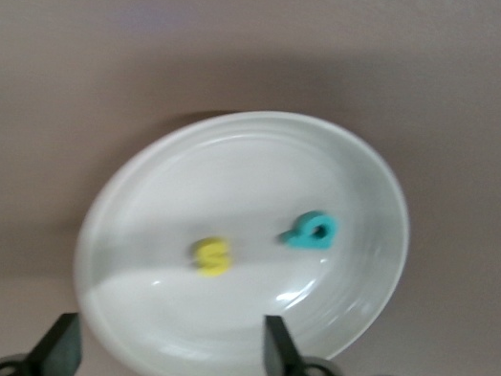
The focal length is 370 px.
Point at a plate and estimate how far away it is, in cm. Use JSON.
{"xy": [233, 178], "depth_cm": 21.6}
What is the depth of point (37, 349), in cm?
12.3
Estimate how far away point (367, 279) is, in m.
0.245
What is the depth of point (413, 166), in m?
0.231
